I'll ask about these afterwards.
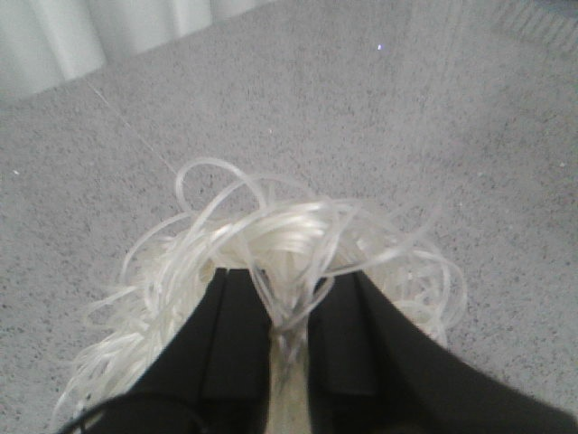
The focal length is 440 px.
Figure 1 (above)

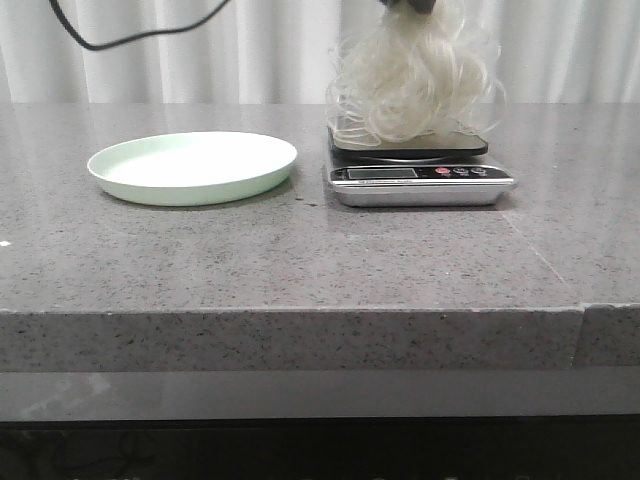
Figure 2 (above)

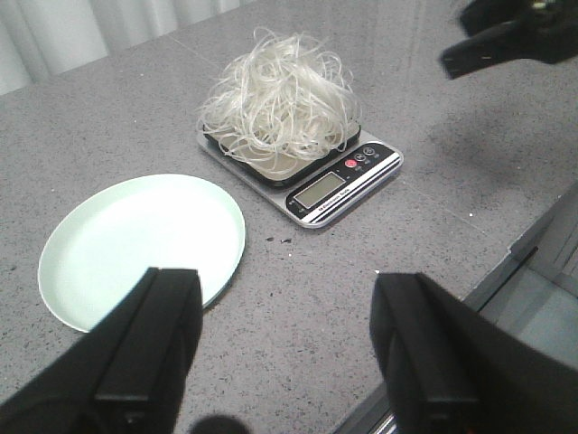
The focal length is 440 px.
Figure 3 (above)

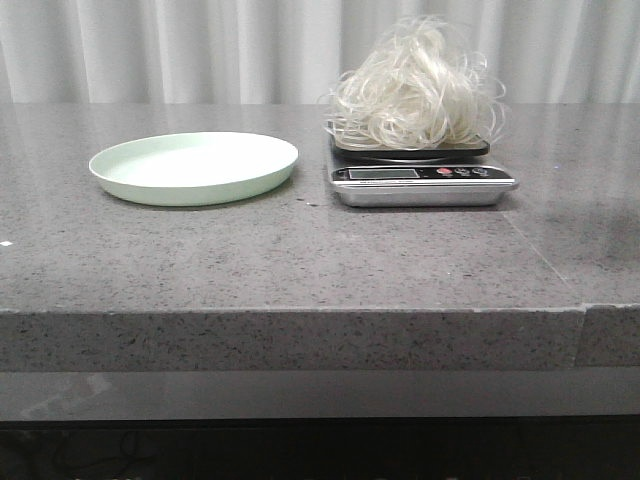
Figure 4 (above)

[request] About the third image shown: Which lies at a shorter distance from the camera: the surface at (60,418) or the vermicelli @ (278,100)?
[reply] the surface at (60,418)
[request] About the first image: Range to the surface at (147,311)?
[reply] 201 millimeters
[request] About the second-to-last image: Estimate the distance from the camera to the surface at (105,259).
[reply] 411 millimeters
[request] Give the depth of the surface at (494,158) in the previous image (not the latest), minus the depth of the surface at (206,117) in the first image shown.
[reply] 88 millimeters
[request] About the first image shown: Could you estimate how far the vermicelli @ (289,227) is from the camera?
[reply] 126 millimeters
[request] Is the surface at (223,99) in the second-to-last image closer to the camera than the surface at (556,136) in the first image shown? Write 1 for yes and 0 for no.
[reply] 0
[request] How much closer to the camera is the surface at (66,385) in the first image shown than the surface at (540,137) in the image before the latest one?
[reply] 267 millimeters
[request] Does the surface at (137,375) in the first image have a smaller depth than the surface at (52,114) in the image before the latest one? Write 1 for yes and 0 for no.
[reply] 1
